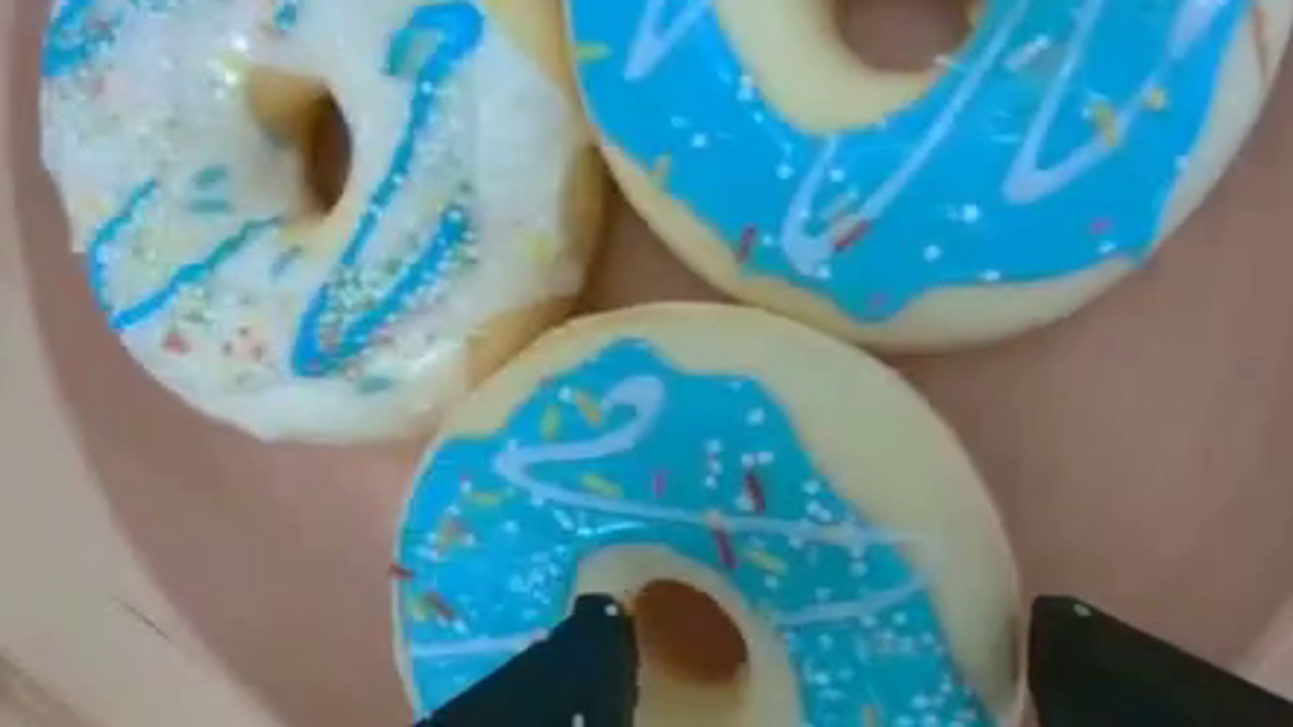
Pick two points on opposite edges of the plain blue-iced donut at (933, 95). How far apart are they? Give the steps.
Actual size ≈ 6.9 cm
Edge pixels: (602, 143), (1241, 143)
Size in pixels = 1241 - 602 = 639 px
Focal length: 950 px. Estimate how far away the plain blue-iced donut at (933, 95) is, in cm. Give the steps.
Depth = focal length · actual size / size in pixels = 950 · 6.9 / 639 = 10.3 cm
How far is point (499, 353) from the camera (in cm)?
12.4
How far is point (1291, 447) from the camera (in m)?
0.112
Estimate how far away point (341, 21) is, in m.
0.112
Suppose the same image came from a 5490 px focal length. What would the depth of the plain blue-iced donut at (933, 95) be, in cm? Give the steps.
Depth = focal length · actual size / size in pixels = 5490 · 6.9 / 639 = 59.3 cm
